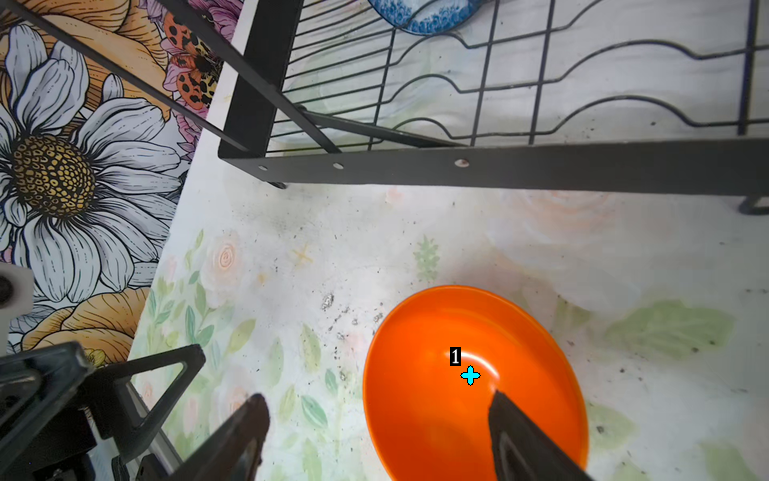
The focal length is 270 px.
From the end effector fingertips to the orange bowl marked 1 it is 112mm.
